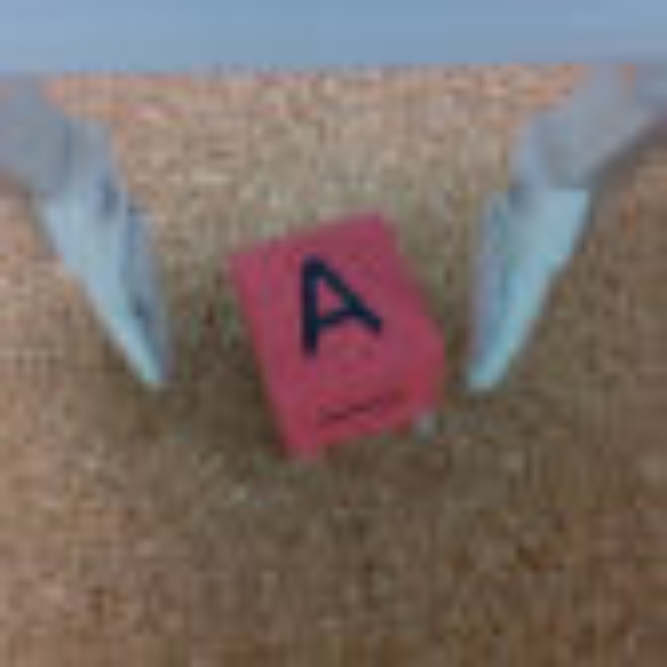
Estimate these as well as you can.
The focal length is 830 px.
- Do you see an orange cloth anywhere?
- No
